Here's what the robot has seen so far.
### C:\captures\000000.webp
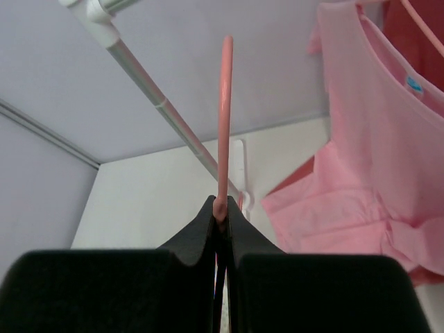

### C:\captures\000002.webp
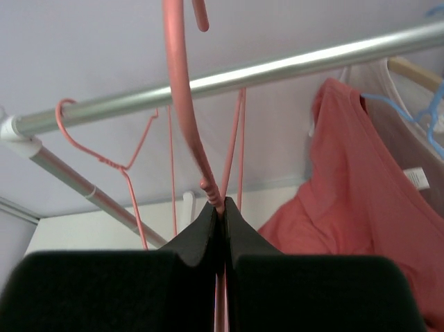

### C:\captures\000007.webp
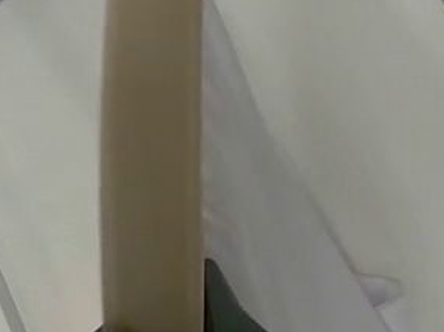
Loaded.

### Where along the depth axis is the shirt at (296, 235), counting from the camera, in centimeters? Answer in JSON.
{"estimate_cm": 48.1}

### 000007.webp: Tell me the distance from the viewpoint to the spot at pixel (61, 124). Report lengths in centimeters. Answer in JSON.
{"estimate_cm": 60.1}

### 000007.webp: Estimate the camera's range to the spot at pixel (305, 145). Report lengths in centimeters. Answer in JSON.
{"estimate_cm": 50.0}

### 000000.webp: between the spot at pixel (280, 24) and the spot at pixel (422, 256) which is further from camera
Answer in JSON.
{"estimate": "spot at pixel (280, 24)"}

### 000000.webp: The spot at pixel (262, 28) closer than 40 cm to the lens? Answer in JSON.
{"estimate": false}

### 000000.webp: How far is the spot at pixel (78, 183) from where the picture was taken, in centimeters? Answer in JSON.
{"estimate_cm": 98.1}

